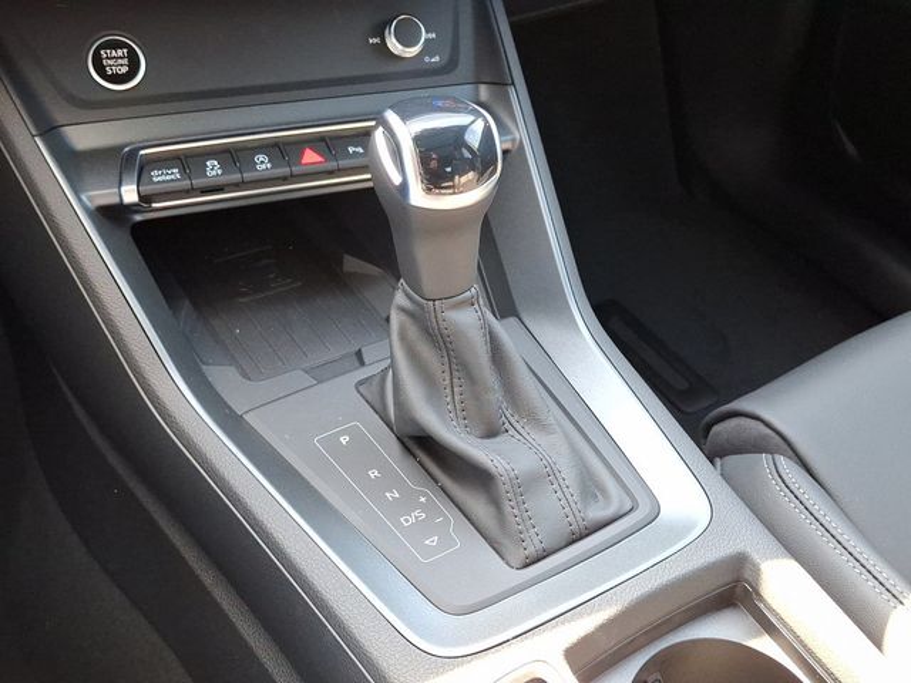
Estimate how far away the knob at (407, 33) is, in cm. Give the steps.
Edges: (405, 14), (405, 58)
Actual span: about 3.5 cm
Span in the image = 58 - 14 = 44 px
Focal length: about 660 px
Depth = focal length * actual span / span in the image = 660 * 3.5 / 44 = 52.5 cm
